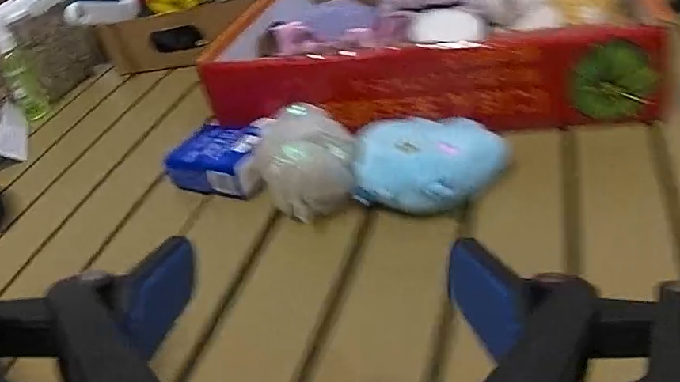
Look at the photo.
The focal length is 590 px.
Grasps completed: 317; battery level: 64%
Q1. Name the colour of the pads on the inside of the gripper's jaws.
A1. The pads on the gripper's jaws are dark blue.

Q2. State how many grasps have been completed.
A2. 317 grasps have been completed.

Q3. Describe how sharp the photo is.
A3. Blurry, with visible motion blur.

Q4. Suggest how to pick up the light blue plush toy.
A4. Close the jaws gently around its middle and lift it slowly, since it looks soft.

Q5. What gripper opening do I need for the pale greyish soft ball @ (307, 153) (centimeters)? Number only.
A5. 6.4

